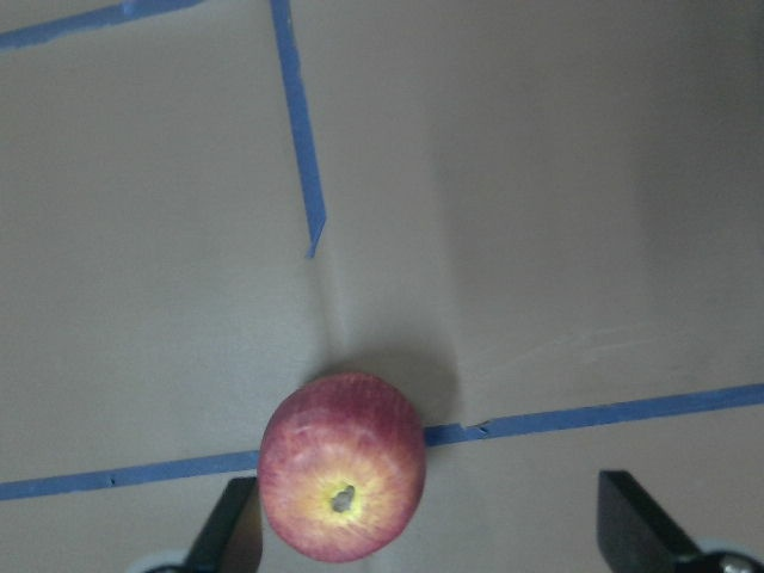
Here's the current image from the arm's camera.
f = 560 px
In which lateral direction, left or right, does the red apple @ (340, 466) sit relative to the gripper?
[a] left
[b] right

a

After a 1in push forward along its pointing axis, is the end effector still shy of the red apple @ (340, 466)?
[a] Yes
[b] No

a

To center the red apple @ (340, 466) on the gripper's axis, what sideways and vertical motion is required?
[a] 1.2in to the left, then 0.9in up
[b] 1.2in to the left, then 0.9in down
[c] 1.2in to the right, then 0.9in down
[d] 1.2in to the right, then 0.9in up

b

